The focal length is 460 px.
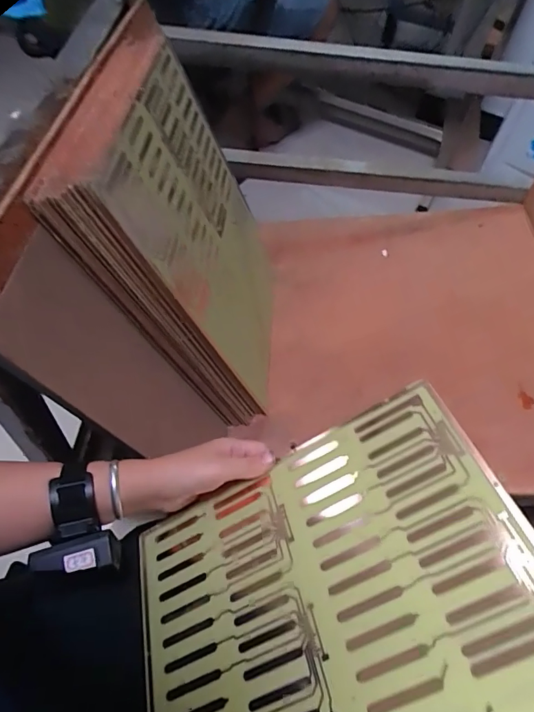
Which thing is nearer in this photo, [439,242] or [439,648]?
[439,648]

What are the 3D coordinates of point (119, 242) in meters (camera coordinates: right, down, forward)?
(-0.146, -0.113, 0.450)

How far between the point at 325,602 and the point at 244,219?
653mm

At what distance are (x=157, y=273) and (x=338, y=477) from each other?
289mm

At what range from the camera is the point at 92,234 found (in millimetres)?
432

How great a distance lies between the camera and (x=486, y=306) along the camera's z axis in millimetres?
790

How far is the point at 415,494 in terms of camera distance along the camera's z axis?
14.28 inches

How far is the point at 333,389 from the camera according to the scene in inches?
29.64

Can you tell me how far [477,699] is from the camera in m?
0.275

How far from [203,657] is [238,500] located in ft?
0.427

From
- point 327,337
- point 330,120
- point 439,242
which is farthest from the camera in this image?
point 330,120

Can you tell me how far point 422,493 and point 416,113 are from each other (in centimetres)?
171.5

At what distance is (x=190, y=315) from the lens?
1.864 feet

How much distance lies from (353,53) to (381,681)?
86.7cm

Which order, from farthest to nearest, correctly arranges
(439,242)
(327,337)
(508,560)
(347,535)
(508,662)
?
(439,242) > (327,337) > (347,535) > (508,560) > (508,662)

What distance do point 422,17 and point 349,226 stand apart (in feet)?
4.897

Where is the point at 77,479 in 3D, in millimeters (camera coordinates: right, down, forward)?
(-168, 109, 402)

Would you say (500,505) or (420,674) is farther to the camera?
(500,505)

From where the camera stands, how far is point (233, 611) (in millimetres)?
382

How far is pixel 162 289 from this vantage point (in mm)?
511

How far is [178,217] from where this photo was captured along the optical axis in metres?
0.542

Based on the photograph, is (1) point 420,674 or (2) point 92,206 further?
(2) point 92,206

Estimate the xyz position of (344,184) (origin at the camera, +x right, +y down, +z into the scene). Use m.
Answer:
(0.157, -0.349, 0.926)
